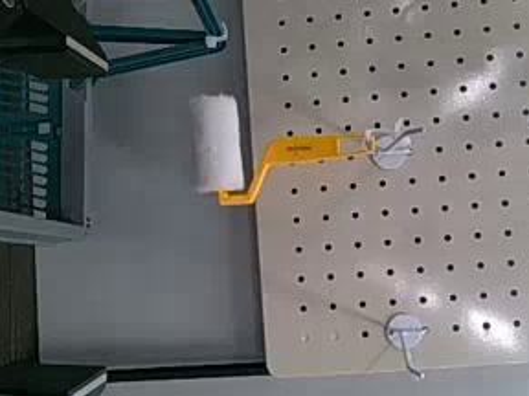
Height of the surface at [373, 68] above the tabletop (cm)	2.5
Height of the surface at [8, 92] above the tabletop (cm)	13.4
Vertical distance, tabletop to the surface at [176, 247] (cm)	0.0
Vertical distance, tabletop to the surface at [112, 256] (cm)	0.0
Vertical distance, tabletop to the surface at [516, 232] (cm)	2.2
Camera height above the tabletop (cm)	41.7
